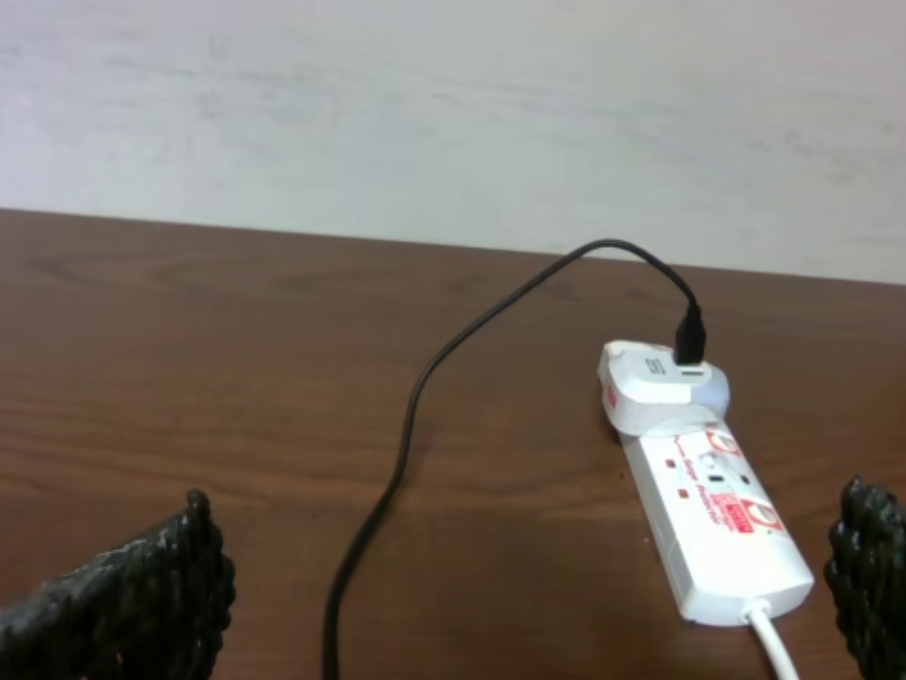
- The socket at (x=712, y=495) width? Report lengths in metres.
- 0.061 metres
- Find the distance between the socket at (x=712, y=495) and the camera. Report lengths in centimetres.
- I'd say 30.8 centimetres.
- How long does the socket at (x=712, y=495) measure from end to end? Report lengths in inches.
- It's about 5.8 inches long.
